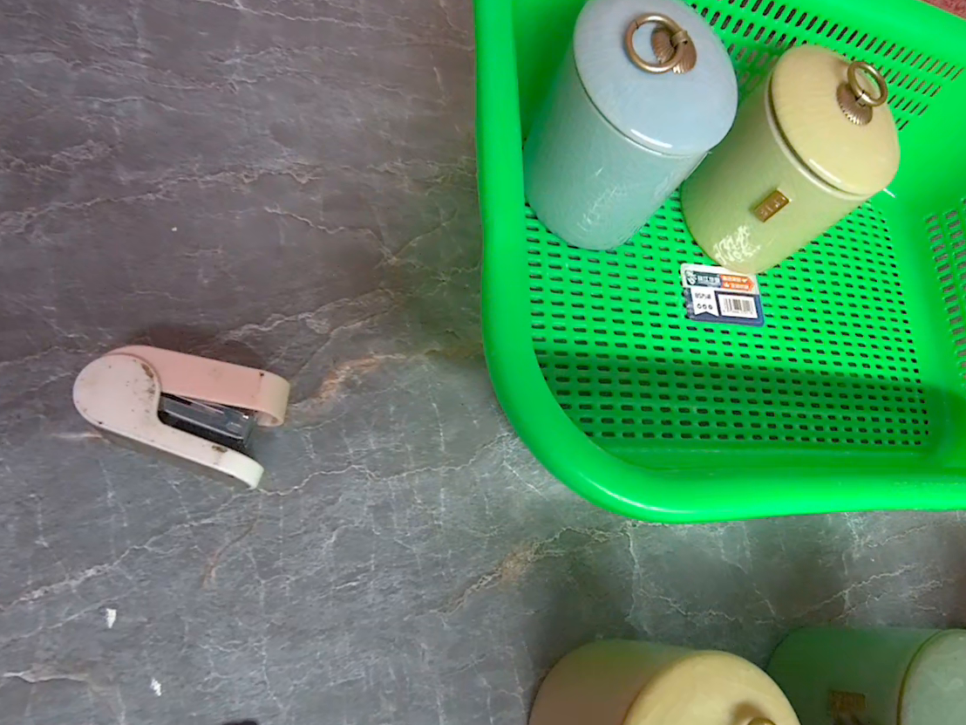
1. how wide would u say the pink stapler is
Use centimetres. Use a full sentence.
Side to side, the width of the pink stapler is about 3.6 centimetres.
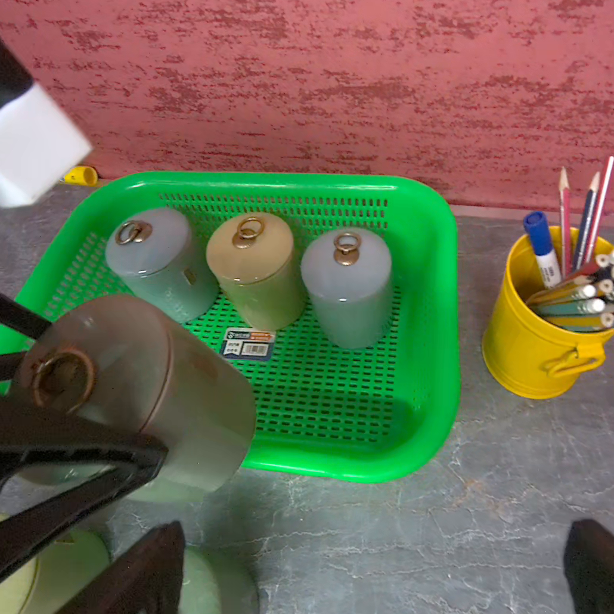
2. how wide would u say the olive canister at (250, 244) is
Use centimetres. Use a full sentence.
Side to side, the width of the olive canister at (250, 244) is about 6.9 centimetres.
